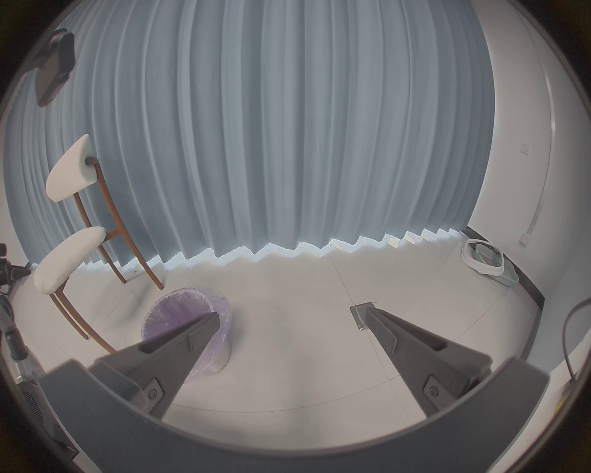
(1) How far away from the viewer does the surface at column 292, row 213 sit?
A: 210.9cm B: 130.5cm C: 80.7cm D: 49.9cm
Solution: C
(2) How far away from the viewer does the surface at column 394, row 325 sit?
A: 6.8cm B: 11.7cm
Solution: A
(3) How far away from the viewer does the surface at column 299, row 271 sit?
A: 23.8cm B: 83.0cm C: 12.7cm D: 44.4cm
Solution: B
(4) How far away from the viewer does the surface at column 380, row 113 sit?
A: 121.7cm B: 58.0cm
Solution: B
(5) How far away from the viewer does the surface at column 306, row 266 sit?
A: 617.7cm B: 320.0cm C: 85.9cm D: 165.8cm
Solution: C
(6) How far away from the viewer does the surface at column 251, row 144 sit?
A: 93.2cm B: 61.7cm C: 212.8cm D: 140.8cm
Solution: B
